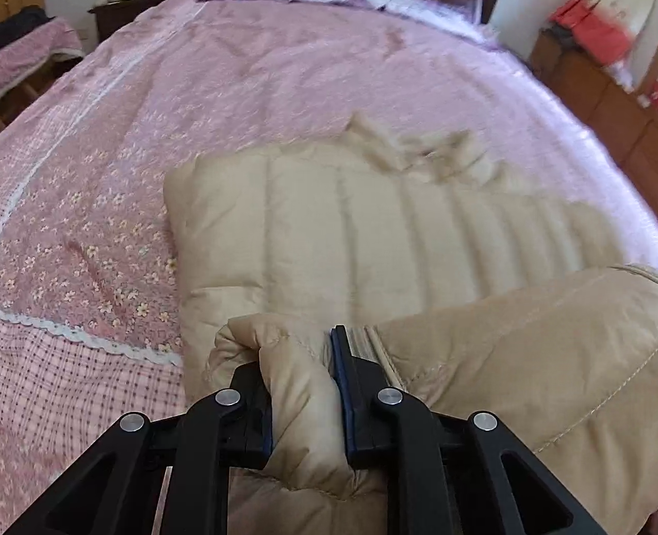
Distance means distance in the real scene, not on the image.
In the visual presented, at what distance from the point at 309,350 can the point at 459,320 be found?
0.290 feet

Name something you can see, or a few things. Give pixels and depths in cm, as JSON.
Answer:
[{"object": "beige puffer jacket", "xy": [361, 232], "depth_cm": 17.3}, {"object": "pink floral bed", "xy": [258, 77], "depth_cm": 40.4}]

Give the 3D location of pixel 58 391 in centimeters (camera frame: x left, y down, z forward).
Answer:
(16.6, 7.9, 12.8)

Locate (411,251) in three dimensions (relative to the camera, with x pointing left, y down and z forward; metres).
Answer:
(-0.046, -0.009, 0.172)

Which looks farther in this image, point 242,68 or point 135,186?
point 242,68

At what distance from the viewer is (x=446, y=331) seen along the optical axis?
14.7 cm

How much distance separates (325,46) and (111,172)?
0.527 metres

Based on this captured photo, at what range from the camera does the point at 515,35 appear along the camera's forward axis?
1454 millimetres

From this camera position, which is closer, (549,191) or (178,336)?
(178,336)

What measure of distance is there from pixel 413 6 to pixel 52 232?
1663mm

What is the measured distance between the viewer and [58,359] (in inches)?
5.47

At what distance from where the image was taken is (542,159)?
1.447ft

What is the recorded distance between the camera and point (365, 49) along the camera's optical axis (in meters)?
0.581

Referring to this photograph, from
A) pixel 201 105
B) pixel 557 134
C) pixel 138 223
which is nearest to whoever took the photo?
pixel 138 223

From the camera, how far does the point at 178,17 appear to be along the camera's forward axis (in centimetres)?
65.2

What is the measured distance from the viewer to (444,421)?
7.6 centimetres

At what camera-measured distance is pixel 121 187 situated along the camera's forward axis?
0.766 feet

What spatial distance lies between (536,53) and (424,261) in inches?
98.93
